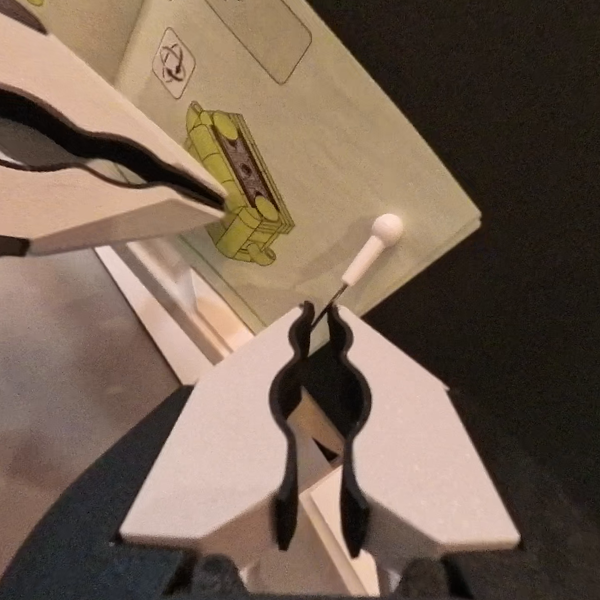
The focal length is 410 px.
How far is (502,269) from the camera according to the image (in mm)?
123

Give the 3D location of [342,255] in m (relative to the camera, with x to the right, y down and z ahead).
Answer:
(0.016, -0.015, 0.150)

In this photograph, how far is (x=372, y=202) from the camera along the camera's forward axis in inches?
5.44

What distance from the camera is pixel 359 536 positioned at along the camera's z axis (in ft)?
0.234

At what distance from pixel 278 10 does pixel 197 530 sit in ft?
0.467

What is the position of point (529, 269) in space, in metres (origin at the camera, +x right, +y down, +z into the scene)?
(0.068, -0.008, 0.118)

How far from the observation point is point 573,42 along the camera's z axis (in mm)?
99

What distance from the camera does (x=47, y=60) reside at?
0.124 m

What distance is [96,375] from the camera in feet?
0.947

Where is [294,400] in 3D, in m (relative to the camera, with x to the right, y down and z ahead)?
(-0.001, 0.027, 0.105)

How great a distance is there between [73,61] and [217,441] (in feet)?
0.379

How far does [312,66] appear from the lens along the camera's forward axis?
13.5 centimetres

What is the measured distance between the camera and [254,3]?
13.8cm

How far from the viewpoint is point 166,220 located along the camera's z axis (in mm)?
143
